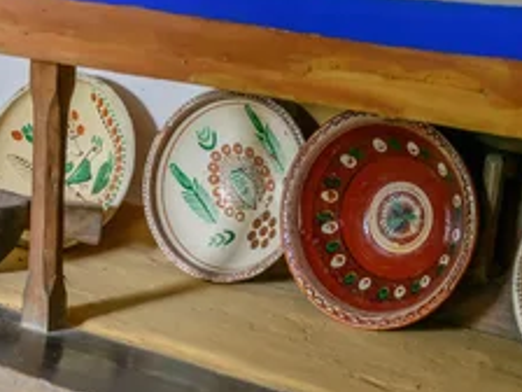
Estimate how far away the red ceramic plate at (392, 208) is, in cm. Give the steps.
Edge pixels: (377, 115), (377, 331)
Real size ≈ 26.0 cm
Size in pixels = 331 − 115 = 216 px
Focal length ≈ 1340 px
Depth = focal length × real size ÷ size in pixels = 1340 × 26.0 ÷ 216 = 161.3 cm
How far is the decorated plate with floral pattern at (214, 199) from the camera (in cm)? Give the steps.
Edge pixels: (223, 91), (223, 283)
Real size ≈ 25.2 cm
Size in pixels = 283 − 91 = 192 px
Depth = focal length × real size ÷ size in pixels = 1340 × 25.2 ÷ 192 = 175.9 cm
